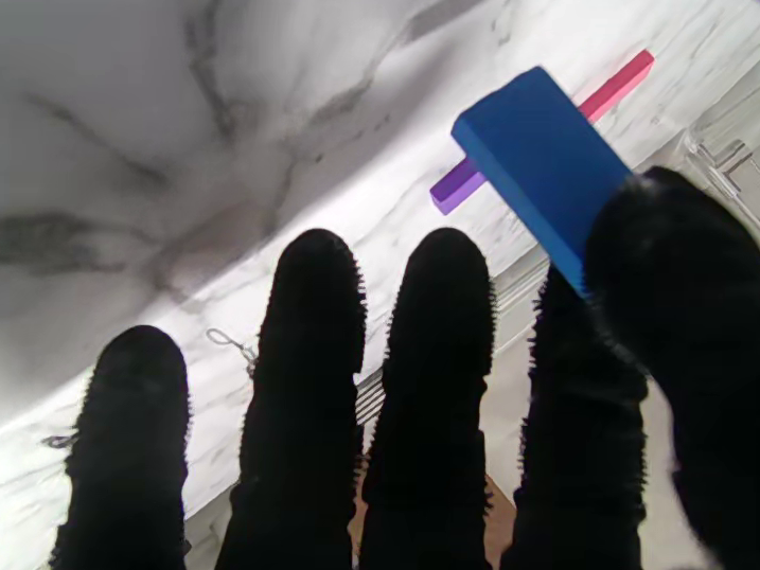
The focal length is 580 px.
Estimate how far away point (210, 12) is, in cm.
7.0
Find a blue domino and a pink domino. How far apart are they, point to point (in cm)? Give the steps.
Blue domino: at (555, 172), depth ≈ 10.1 cm
Pink domino: at (625, 82), depth ≈ 24.6 cm
Gap in the image plane ≈ 9.7 cm
Depth gap = 24.6 − 10.1 = 14.5 cm
Straight-line distance = √(gap in the image plane² + depth gap²) = √(9.7² + 14.5²) = 17.4 cm
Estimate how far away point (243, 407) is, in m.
0.286
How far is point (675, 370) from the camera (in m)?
0.065
